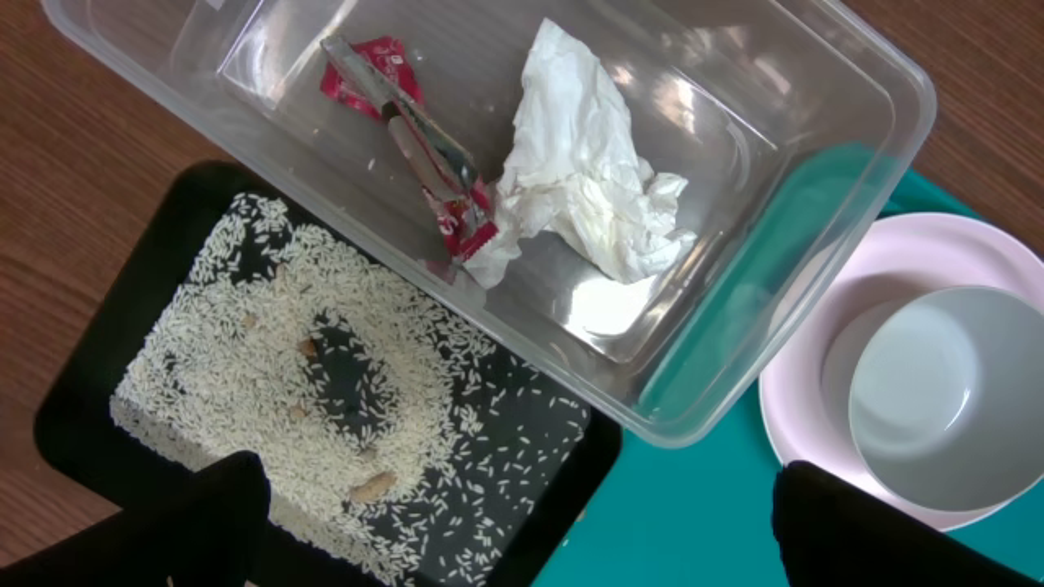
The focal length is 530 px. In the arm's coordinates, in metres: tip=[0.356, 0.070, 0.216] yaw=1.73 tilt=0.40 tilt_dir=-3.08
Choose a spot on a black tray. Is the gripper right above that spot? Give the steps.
Black tray: at (88, 449)
Going straight down, the gripper lands at: (507, 331)
Gap right in the image ≈ -0.236 m
Gap up in the image ≈ -0.067 m
Image right, in the arm's axes = (cos(yaw), sin(yaw)) = (cos(1.73), sin(1.73)) = (-0.159, 0.987)
Image up, in the arm's axes = (-sin(yaw), cos(yaw)) = (-0.987, -0.159)
Move = gap right × image right + gap up × image up = -0.236 × (-0.159, 0.987) + (-0.067) × (-0.987, -0.159) = (0.104, -0.222) m
Target = tip + move = (0.356, 0.070) + (0.104, -0.222) = (0.460, -0.152) m
Length of the move = √(0.104² + (-0.222)²) = 0.245 m
Lined up (within 0.02 m)? 0.245 ≥ 0.02, so no
